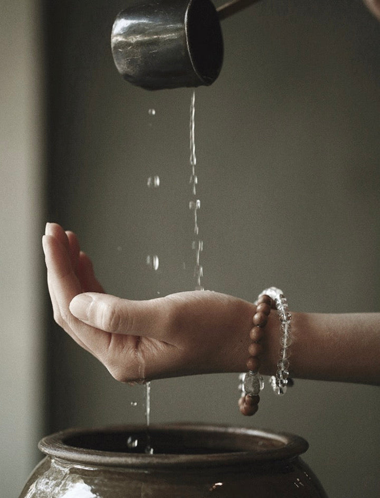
What is the direct line distance between the wooden bead bracelet at (256,349) and the jar rim at (171,447)? 102 millimetres.
Is the spot at pixel (133,356) more than 200 millimetres from where the picture was taken? Yep.
Along the viewing direction, how far away is the spot at pixel (366,241)? 970 millimetres.
Estimate the distance from the camera to the wooden bead bracelet at (256,349). 598 millimetres.
So how far away from us is the jar rim in this picture? 647 millimetres.
Give the depth of the spot at pixel (234,329) relative to the camera. 600 millimetres.
